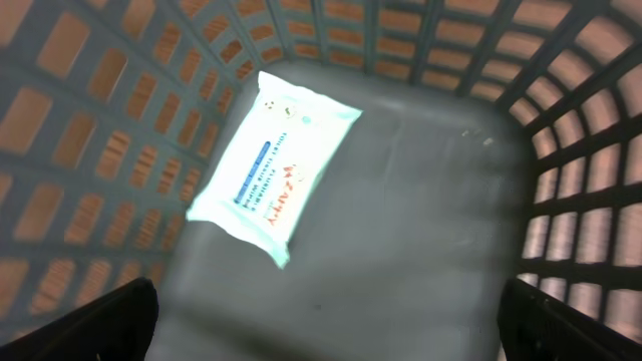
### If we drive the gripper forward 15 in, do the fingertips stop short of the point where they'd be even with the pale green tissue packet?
No

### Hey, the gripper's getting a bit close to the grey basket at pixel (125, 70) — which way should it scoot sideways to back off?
right

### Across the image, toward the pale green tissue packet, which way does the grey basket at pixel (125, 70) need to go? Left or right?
right

